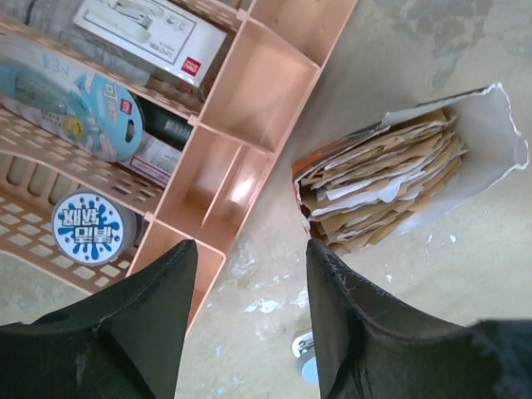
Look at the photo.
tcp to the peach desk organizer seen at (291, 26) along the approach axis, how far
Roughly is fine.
25 cm
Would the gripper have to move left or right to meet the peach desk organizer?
right
